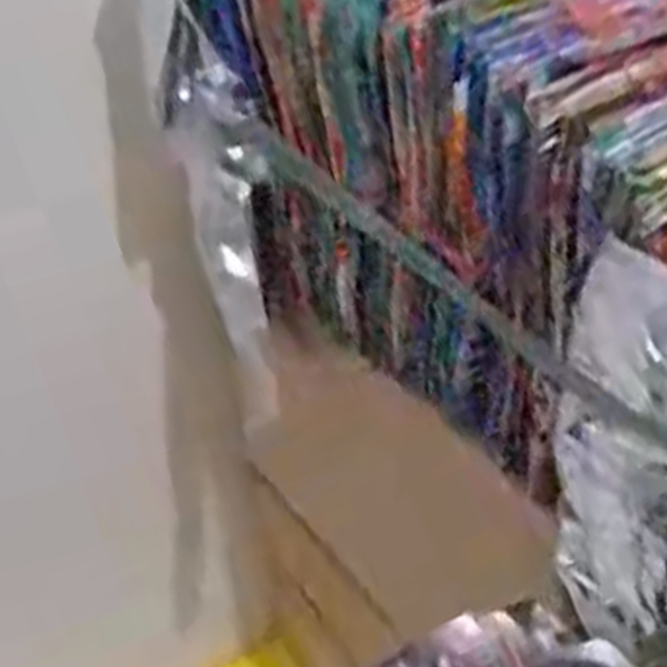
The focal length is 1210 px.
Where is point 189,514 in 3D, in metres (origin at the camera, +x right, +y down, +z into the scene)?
(-0.153, 0.194, 1.304)

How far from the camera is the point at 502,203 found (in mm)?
796

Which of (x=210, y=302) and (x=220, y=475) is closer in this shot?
(x=210, y=302)

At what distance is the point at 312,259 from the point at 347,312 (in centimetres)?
6.3

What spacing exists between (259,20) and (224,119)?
0.647 feet

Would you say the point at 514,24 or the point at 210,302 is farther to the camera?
the point at 210,302

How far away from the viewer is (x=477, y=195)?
2.693 ft

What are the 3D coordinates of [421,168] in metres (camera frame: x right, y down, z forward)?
(0.064, -0.119, 0.867)

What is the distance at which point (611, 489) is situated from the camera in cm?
82.1

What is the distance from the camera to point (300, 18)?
846 millimetres

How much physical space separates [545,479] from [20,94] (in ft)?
1.52

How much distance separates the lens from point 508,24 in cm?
74.9

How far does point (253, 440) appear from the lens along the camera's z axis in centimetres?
123.2

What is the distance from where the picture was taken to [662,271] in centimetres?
63.3

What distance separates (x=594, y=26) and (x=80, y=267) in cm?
49.4

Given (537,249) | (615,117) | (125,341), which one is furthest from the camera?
(125,341)

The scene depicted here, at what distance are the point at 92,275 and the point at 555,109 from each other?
0.50 m

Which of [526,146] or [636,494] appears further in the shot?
[636,494]

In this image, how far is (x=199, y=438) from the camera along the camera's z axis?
124.8cm

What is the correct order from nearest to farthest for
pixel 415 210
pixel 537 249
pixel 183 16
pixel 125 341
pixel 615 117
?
pixel 615 117 → pixel 537 249 → pixel 415 210 → pixel 183 16 → pixel 125 341

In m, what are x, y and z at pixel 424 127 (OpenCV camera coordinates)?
(0.063, -0.142, 0.824)

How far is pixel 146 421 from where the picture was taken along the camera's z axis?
123.9 cm

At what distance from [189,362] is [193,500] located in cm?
17.1
